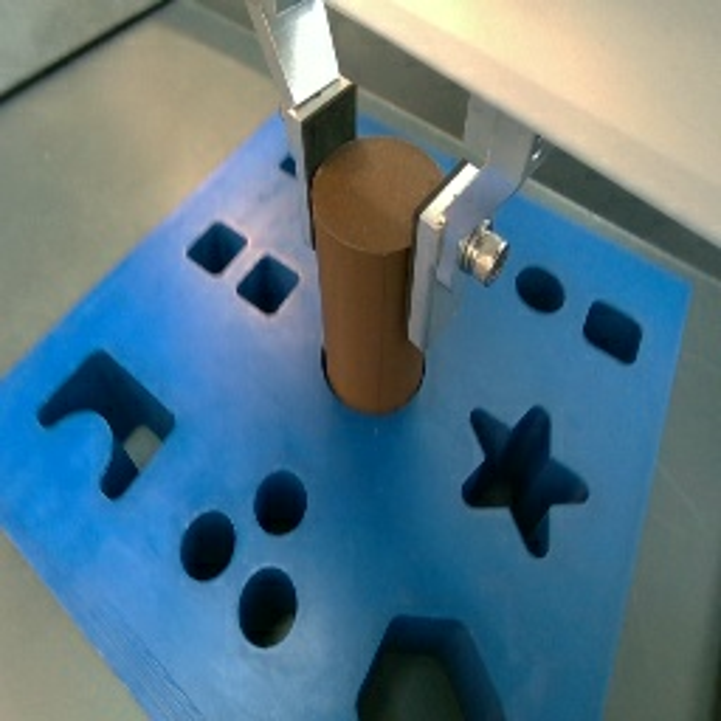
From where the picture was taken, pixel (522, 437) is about 7.2 inches away.
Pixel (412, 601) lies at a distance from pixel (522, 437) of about 3.0 inches.
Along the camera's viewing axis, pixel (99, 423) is 6.6 inches out.
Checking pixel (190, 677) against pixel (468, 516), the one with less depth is pixel (190, 677).
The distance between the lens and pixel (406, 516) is 6.0 inches.
